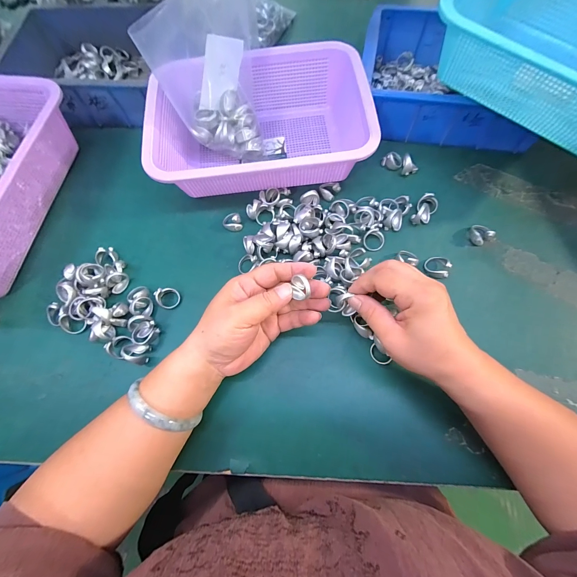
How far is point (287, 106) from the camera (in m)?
0.322
